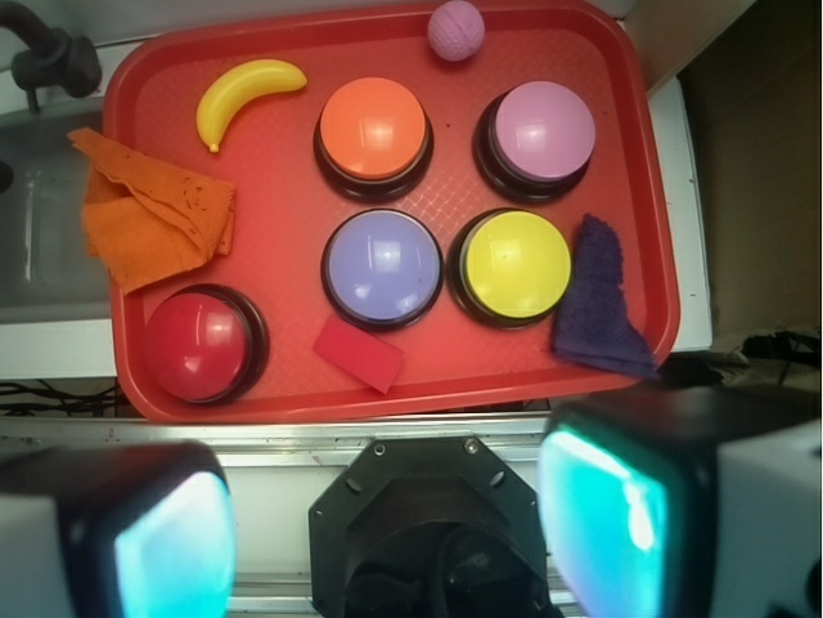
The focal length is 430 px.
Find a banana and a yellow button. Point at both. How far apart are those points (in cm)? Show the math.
Banana: pixel (246, 97), depth ≈ 29.8 cm
Yellow button: pixel (517, 264), depth ≈ 27.4 cm
Offset across the image ≈ 22.4 cm
Depth offset = 29.8 − 27.4 = 2.4 cm
Straight-line distance = √(offset across the image² + depth offset²) = √(22.4² + 2.4²) = 22.5 cm
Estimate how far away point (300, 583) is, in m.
0.283
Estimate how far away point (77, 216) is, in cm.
31.2
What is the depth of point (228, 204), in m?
0.293
